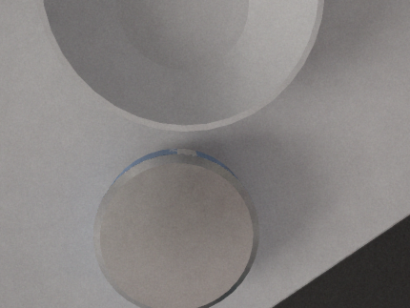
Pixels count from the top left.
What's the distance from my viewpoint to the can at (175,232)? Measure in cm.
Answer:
~24.0 cm
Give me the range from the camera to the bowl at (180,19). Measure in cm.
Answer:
~25.8 cm
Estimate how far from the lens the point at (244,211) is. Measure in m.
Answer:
~0.241 m
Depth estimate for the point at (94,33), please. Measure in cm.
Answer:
~24.5 cm
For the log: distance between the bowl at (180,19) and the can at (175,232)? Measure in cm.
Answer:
~11.3 cm
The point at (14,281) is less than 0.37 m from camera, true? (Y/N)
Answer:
Y
